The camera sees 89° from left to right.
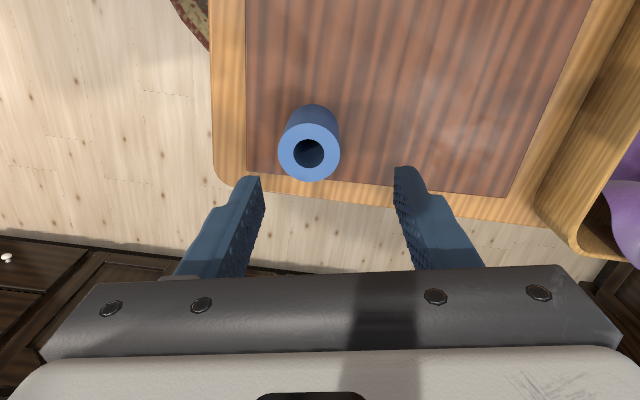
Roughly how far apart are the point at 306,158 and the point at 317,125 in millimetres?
40

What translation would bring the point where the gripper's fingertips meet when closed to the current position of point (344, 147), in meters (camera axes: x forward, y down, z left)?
(0.149, -0.044, -0.020)

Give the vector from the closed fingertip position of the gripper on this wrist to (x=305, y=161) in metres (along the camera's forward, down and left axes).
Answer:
(0.105, -0.026, 0.016)

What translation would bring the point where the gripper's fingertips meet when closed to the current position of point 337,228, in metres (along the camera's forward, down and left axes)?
(1.267, 0.130, -0.072)

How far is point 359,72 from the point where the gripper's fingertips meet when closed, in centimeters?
15.7

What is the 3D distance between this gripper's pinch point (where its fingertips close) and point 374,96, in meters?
0.157

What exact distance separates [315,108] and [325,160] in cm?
5.4

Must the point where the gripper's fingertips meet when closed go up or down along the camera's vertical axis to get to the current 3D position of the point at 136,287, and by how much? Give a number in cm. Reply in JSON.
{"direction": "down", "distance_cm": 2.7}

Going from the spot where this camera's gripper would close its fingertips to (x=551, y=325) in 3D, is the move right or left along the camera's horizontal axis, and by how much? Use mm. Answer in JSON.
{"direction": "right", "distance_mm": 39}

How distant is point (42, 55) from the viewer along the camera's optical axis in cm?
112.0

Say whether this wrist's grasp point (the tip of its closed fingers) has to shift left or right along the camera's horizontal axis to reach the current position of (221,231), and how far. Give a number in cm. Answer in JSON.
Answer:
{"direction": "left", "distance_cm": 3.9}

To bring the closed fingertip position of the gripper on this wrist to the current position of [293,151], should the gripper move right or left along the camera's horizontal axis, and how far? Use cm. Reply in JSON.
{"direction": "left", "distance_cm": 2.4}

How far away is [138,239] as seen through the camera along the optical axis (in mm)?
1495

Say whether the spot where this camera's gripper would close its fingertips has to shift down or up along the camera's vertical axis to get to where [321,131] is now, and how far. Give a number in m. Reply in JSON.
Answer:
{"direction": "up", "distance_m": 0.045}

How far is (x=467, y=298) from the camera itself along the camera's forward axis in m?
0.068

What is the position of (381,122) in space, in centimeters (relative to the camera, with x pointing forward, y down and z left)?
(29.9, -7.1, -5.6)

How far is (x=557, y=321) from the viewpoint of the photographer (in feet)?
0.201

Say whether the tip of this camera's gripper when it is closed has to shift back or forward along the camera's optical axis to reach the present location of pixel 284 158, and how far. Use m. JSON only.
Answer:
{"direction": "forward", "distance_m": 0.091}

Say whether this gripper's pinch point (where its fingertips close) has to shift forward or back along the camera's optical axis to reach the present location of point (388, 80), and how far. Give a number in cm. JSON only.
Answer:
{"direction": "forward", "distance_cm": 11.8}

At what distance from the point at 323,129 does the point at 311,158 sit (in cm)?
3.9
